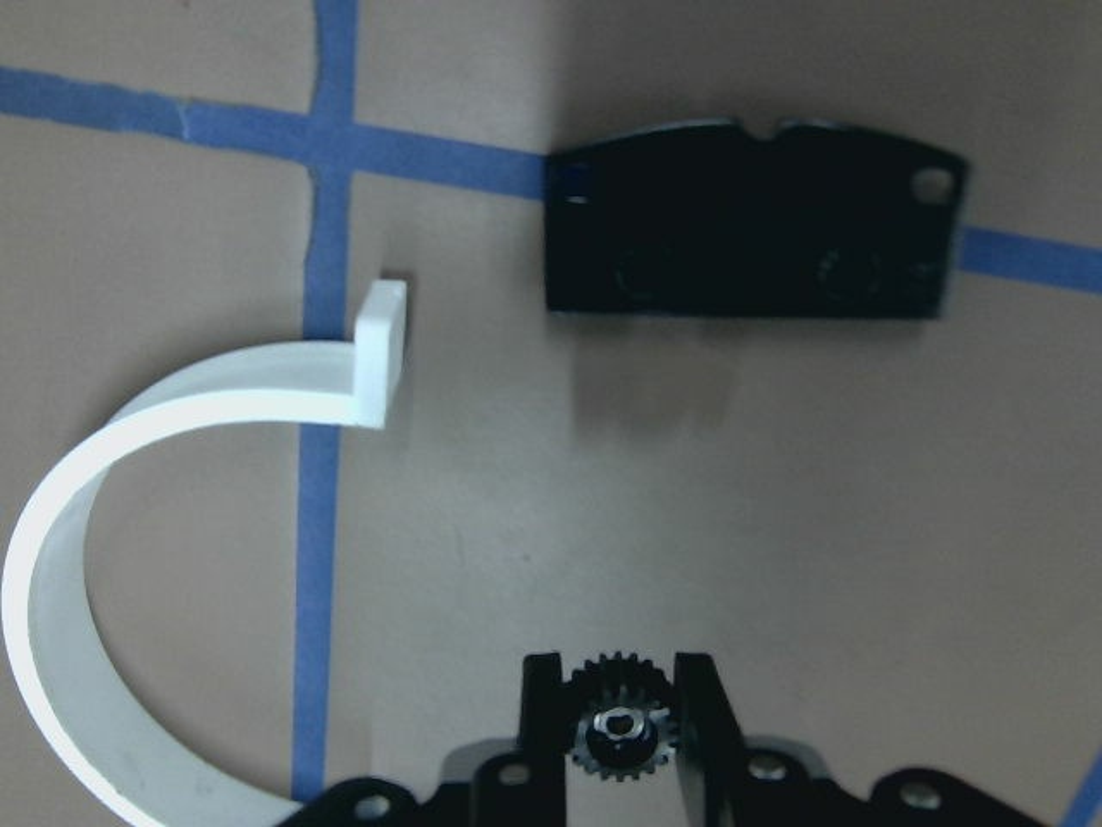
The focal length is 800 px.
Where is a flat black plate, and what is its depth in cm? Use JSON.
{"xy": [748, 223], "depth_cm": 16.5}
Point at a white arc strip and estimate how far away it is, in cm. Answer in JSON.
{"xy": [145, 429], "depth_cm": 16.8}
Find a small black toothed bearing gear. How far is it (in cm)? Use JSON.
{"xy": [620, 743], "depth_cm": 15.3}
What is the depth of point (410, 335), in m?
0.182
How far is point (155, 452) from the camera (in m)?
0.195
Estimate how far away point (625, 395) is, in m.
0.187
